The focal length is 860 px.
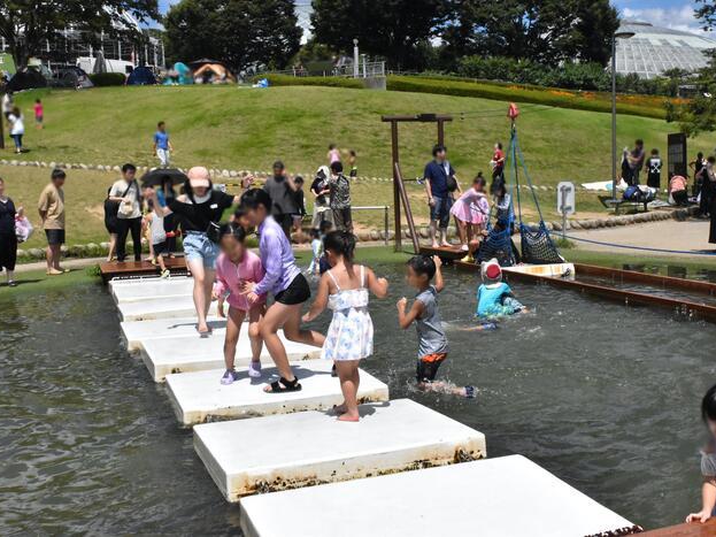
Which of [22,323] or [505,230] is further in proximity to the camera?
[505,230]

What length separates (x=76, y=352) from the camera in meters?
10.6

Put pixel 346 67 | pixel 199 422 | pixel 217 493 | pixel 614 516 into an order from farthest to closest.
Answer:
pixel 346 67 → pixel 199 422 → pixel 217 493 → pixel 614 516

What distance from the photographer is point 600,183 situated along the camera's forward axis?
31.8 meters

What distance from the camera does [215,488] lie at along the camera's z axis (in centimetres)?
594

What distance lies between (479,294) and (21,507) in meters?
6.72

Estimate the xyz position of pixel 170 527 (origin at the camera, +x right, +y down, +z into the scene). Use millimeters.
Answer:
(-1162, 1604, 5340)

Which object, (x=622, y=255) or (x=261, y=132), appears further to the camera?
(x=261, y=132)

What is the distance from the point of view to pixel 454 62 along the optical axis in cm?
7472

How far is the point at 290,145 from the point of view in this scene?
116ft

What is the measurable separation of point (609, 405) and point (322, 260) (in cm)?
756

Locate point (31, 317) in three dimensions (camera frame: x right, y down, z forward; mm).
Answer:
(-4858, 736, 12855)

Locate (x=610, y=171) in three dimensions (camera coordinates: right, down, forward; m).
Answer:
(10.43, -3.98, 35.15)

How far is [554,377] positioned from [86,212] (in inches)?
655

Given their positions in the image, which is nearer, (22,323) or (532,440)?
(532,440)

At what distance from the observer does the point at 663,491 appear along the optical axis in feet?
18.3

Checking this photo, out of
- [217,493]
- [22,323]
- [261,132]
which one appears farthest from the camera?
[261,132]

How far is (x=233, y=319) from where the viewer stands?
7.82 meters

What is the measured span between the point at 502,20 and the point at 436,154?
2466 inches

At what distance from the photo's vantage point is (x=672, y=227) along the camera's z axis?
22871 millimetres

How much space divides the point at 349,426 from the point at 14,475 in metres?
2.51

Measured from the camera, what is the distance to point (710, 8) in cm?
2594

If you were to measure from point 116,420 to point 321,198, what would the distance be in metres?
11.1
